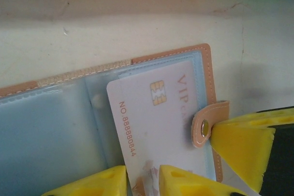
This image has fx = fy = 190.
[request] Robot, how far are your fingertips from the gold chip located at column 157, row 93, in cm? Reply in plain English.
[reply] Right now, the gold chip located at column 157, row 93 is 4.2cm from the gripper tips.
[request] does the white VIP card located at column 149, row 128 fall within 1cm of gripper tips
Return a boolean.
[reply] false
